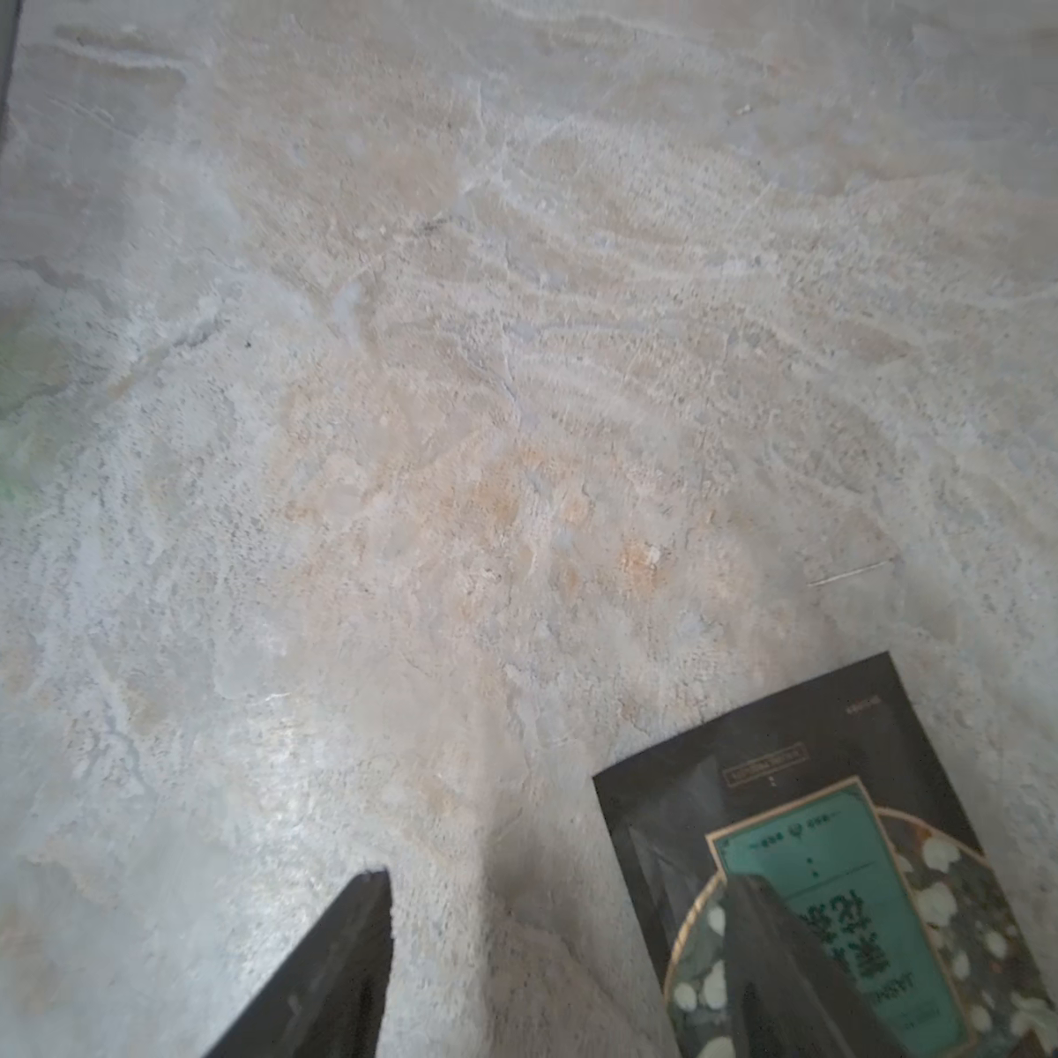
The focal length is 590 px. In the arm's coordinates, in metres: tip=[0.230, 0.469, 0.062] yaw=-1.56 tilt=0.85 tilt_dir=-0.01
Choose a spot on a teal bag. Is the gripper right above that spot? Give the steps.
Teal bag: pixel (815, 826)
Where the gripper would land: (551, 875)
Offset right in the picture ~ 0.057 m
Offset up in the picture ~ 0.010 m
Picture right, in the arm's axes = (cos(yaw), sin(yaw)) = (cos(-1.56), sin(-1.56)) = (0.011, -1.000)
Picture up, in the arm's axes = (-sin(yaw), cos(yaw)) = (1.000, 0.011)
Move = offset right * picture right + offset up * picture up = 0.057 * (0.011, -1.000) + 0.010 * (1.000, 0.011) = (0.011, -0.057) m
Goal = tip + move = (0.230, 0.469) + (0.011, -0.057) = (0.241, 0.412) m
Length of the move = sqrt(0.011**2 + (-0.057)**2) = 0.058 m
Lined up (within 0.02 m)? 0.058 >= 0.02, so no
